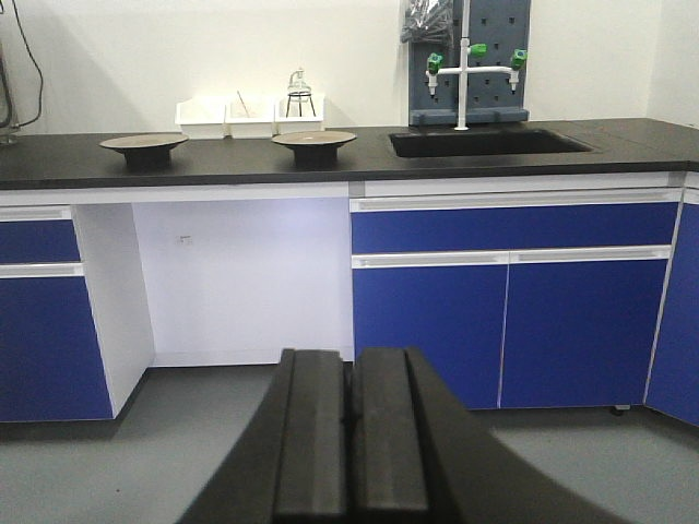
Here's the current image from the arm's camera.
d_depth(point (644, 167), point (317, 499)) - 118 centimeters
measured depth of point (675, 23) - 177 centimeters
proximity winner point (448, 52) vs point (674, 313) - point (674, 313)
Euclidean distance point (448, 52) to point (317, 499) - 192 centimeters
